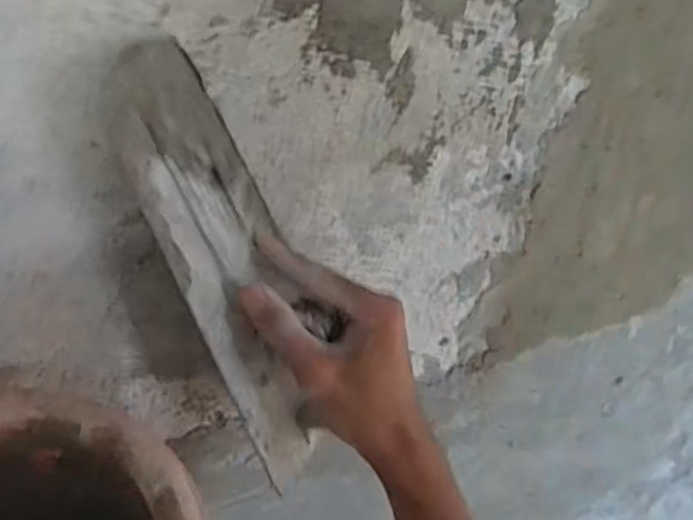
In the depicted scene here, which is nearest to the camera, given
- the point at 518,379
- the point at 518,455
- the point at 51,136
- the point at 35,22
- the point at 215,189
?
the point at 35,22

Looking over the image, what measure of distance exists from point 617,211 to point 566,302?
92 millimetres

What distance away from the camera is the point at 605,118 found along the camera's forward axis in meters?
0.512

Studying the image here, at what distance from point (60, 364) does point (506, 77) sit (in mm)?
325

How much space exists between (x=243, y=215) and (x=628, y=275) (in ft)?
1.262

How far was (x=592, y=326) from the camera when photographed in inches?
26.28

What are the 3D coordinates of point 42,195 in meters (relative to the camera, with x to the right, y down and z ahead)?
(-0.154, -0.033, 0.371)

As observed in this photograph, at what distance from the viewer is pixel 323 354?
1.303 feet

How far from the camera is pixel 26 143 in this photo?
13.84 inches

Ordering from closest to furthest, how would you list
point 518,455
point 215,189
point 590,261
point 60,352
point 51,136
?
1. point 51,136
2. point 215,189
3. point 60,352
4. point 590,261
5. point 518,455

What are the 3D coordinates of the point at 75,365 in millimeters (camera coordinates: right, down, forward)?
(-166, 64, 447)

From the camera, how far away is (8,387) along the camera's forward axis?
433mm

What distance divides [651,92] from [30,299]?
0.427 metres

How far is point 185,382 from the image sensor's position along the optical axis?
1.644ft

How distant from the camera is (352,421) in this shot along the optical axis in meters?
0.402

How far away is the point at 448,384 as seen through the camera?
631mm

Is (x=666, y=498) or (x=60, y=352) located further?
(x=666, y=498)

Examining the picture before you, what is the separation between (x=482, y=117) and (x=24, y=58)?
0.883 ft

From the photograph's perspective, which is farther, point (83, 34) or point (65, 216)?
point (65, 216)

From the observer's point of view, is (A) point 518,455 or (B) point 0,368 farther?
(A) point 518,455

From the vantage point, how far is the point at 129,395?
0.482 meters

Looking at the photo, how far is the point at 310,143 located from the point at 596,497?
2.316 ft

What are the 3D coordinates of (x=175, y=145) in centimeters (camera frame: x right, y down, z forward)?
(-8.4, -5.6, 36.0)
